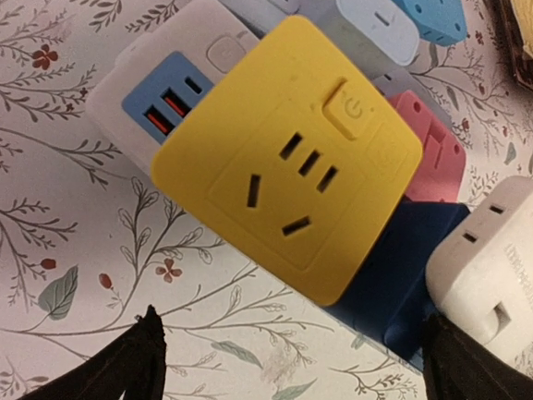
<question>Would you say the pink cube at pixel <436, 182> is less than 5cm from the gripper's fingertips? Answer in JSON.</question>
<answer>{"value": false}</answer>
